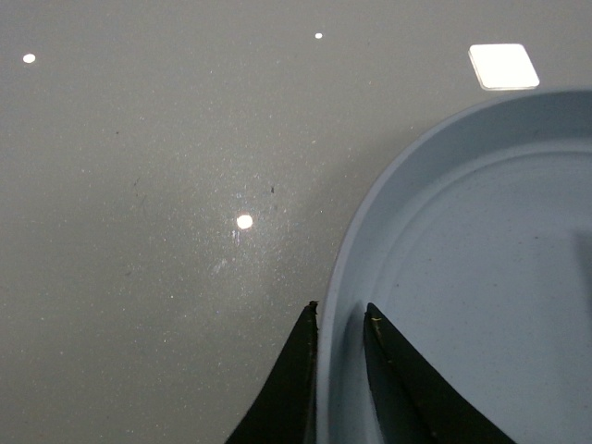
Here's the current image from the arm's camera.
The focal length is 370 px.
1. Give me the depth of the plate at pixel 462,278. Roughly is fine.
Approximately 12cm.
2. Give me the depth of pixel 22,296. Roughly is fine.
Approximately 12cm.
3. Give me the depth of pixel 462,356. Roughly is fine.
Approximately 11cm.
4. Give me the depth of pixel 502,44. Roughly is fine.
Approximately 17cm.
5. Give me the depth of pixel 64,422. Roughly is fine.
Approximately 10cm.
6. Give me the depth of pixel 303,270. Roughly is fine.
Approximately 12cm.
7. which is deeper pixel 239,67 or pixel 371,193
Pixel 239,67.
